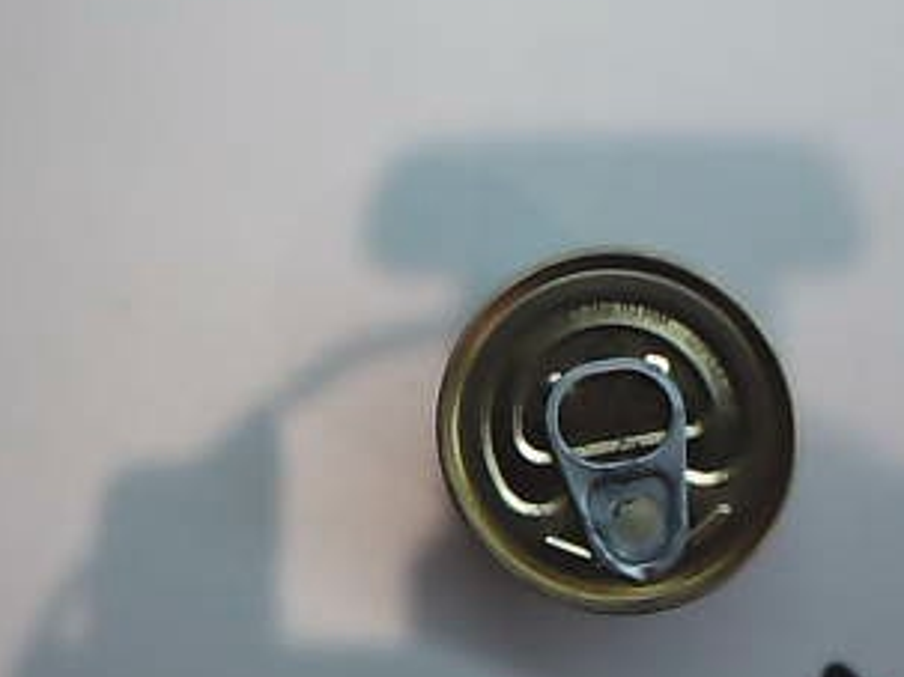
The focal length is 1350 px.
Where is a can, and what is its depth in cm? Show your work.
Pixel: (613, 398)
Endpoints: (489, 304), (745, 559)
Span in the image = √((745 - 489)² + (559 - 304)²) = 361 px
Real span ≈ 5.3 cm
Depth = focal length × real span / span in the image = 1350 × 5.3 / 361 = 19.8 cm
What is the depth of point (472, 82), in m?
0.252
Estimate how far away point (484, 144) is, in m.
0.250
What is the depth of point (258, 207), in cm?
24.9
